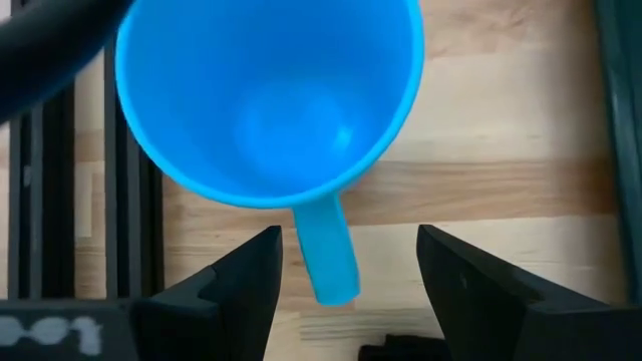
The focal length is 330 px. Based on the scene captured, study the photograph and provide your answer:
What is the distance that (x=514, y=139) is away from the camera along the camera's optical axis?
168mm

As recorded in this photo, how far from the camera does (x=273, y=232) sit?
99 mm

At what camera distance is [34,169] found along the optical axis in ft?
0.564

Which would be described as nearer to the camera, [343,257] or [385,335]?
[343,257]

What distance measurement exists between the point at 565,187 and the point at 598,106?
0.147 feet

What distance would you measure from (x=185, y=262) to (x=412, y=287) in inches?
4.91

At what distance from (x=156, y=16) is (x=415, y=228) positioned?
143 mm

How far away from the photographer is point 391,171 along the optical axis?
0.173m

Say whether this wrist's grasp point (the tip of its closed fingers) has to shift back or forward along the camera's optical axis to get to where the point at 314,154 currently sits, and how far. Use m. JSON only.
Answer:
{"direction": "forward", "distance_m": 0.055}

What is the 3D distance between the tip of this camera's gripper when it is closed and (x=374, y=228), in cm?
6.5

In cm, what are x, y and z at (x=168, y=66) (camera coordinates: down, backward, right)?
(-3.8, -10.5, -5.1)

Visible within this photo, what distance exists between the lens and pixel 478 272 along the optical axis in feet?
0.234

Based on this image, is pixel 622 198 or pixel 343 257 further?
pixel 622 198

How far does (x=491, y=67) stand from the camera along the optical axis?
0.172m

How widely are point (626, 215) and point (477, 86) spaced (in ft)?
0.291

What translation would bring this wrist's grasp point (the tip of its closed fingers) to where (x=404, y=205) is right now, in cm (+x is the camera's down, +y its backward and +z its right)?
(-0.8, -6.2, 3.3)

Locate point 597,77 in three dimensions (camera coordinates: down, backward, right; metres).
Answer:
(-0.055, -0.166, 0.142)

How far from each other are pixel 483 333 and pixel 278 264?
0.056 m

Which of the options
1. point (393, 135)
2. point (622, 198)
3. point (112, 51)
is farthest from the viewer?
point (112, 51)

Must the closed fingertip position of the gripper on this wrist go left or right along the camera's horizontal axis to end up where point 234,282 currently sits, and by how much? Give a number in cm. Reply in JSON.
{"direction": "left", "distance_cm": 2.8}

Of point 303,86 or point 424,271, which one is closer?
point 424,271

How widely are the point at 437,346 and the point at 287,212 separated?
10.3 centimetres

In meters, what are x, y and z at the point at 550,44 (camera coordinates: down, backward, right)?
(-0.073, -0.169, 0.119)

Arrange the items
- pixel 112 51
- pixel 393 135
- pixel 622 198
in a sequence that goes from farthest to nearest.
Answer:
pixel 112 51 > pixel 622 198 > pixel 393 135

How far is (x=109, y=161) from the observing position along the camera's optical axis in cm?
17.2

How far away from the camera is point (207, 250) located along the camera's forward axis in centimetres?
18.0

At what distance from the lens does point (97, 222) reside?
185mm
